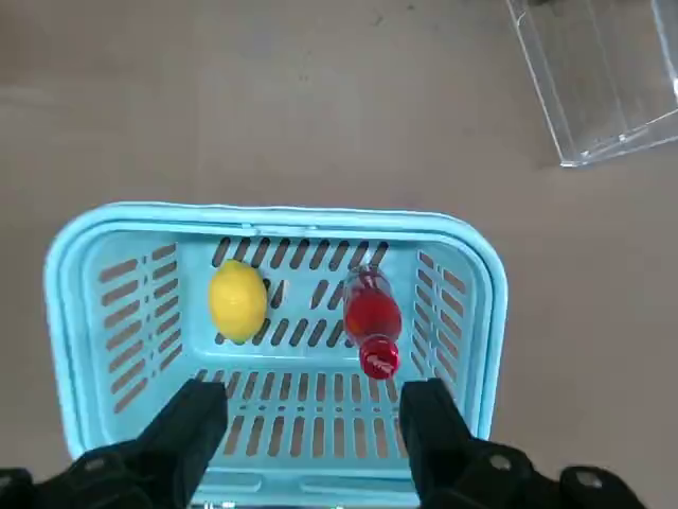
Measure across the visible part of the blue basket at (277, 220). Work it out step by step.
True size ≈ 32.2 cm
Edges: (52, 351), (500, 366)
Apparent size = √((500 - 52)² + (366 - 351)²) = 448 px
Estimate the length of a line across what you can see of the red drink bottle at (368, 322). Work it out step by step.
True size ≈ 4.8 cm
Edges: (344, 322), (402, 322)
Apparent size = 402 - 344 = 58 px
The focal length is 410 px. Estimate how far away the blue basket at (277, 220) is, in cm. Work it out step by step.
Distance from the camera = focal length · true size / apparent size = 410 · 32.2 / 448 = 29.5 cm
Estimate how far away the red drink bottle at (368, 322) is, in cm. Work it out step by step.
Distance from the camera = focal length · true size / apparent size = 410 · 4.8 / 58 = 33.9 cm
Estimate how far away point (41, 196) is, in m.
0.442
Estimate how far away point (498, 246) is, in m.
0.461
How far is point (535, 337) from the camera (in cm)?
48.7
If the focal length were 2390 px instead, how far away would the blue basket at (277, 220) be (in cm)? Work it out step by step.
Distance from the camera = focal length · true size / apparent size = 2390 · 32.2 / 448 = 171.8 cm
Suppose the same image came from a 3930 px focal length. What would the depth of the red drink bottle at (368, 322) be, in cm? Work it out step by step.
Distance from the camera = focal length · true size / apparent size = 3930 · 4.8 / 58 = 325.2 cm
